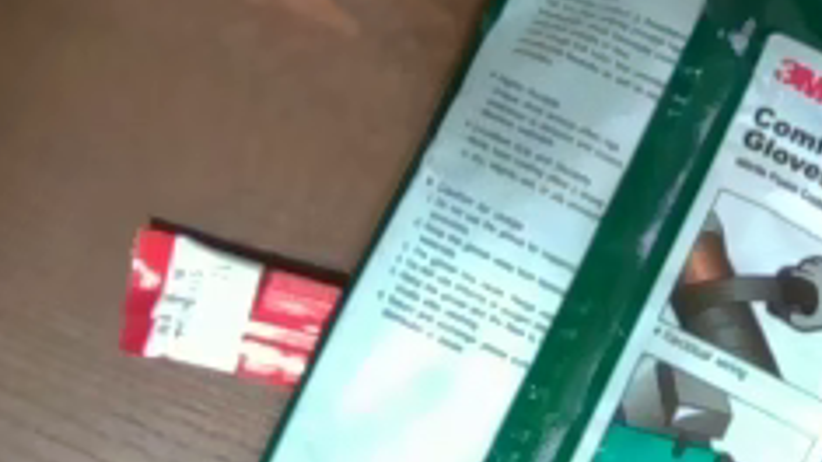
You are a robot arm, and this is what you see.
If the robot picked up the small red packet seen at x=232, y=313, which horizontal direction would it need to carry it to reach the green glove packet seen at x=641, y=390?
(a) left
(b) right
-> b
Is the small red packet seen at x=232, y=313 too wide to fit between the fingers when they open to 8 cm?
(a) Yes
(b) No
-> b
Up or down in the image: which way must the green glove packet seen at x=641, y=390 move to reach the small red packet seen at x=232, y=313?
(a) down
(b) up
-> b
